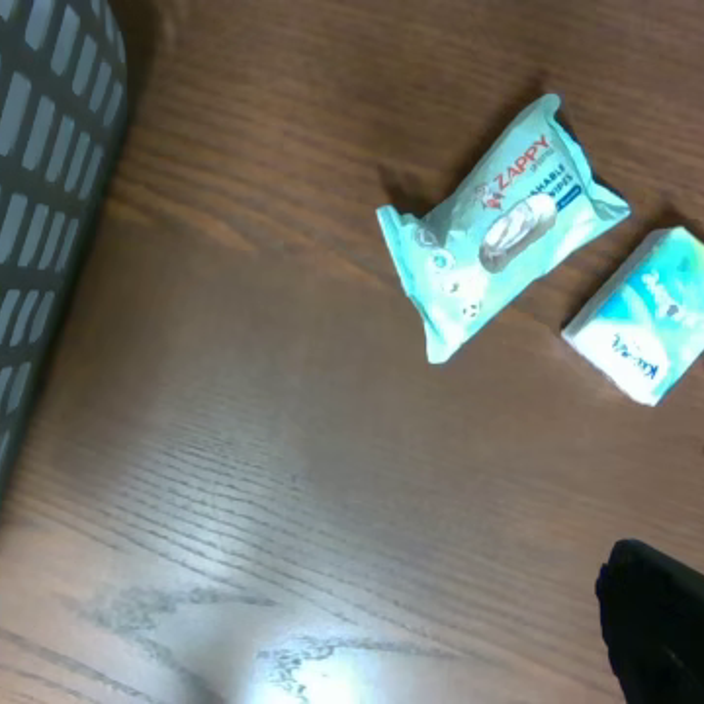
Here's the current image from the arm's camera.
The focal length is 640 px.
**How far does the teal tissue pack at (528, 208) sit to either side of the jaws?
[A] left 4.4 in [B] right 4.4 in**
B

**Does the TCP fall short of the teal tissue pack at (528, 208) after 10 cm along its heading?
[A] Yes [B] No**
A

